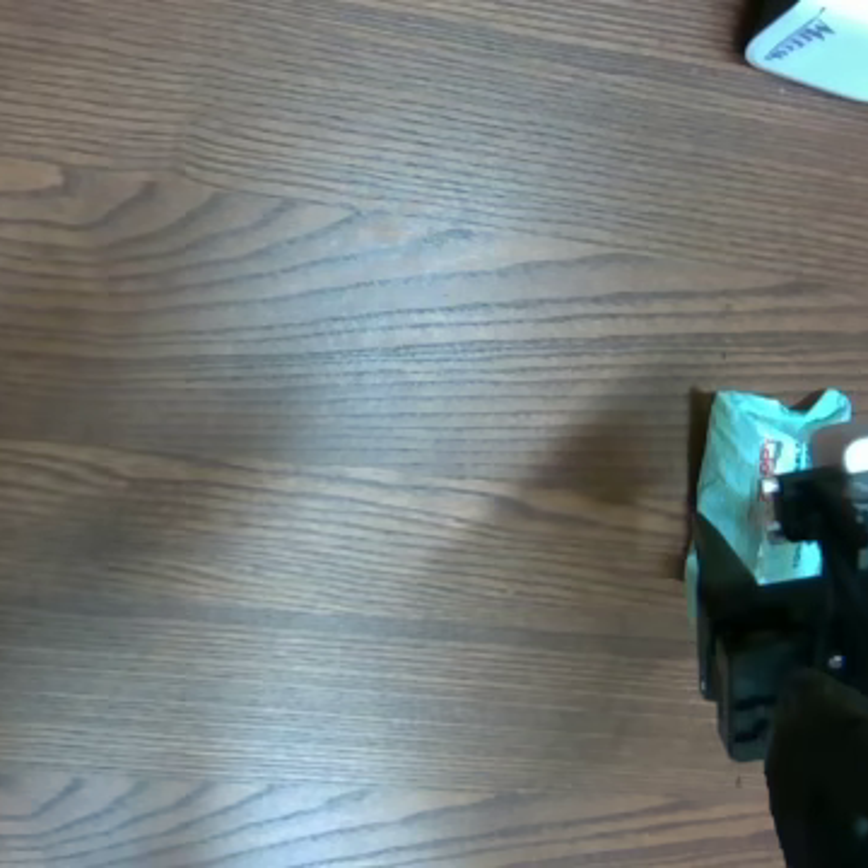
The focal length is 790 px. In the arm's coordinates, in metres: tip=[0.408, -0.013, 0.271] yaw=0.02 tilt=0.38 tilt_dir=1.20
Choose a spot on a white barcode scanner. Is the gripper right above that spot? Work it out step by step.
White barcode scanner: pixel (866, 49)
Spot straight below the gripper: (252, 445)
Offset right in the picture ≈ 0.266 m
Offset up in the picture ≈ 0.181 m
Picture right, in the arm's axes = (cos(yaw), sin(yaw)) = (cos(0.02), sin(0.02)) = (1.000, 0.020)
Picture up, in the arm's axes = (-sin(yaw), cos(yaw)) = (-0.020, 1.000)
Move = offset right * picture right + offset up * picture up = 0.266 * (1.000, 0.020) + 0.181 * (-0.020, 1.000) = (0.262, 0.186) m
Goal = tip + move = (0.408, -0.013) + (0.262, 0.186) = (0.670, 0.173) m
Distance to move = sqrt(0.262^2 + 0.186^2) = 0.321 m
Lined up (within 0.02 m)? 0.321 >= 0.02, so no
